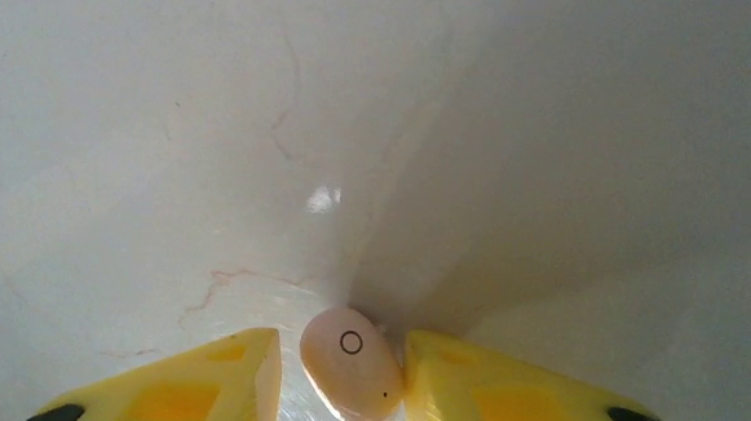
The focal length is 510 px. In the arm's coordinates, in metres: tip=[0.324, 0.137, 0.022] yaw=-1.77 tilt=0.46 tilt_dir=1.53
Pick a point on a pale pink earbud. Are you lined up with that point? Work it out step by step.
Pale pink earbud: at (348, 367)
Spot straight below the gripper: (342, 352)
Error right in the image ≈ 0.003 m
Error up in the image ≈ 0.001 m
Image right, in the arm's axes = (cos(yaw), sin(yaw)) = (cos(-1.77), sin(-1.77)) = (-0.198, -0.980)
Image up, in the arm's axes = (-sin(yaw), cos(yaw)) = (0.980, -0.198)
Move = error right * image right + error up * image up = 0.003 * (-0.198, -0.980) + 0.001 * (0.980, -0.198) = (0.000, -0.003) m
New position = tip + move = (0.324, 0.137) + (0.000, -0.003) = (0.324, 0.134) m
Distance to move = sqrt(0.000^2 + (-0.003)^2) = 0.003 m
Lined up (within 0.02 m)? 0.003 < 0.02, so yes
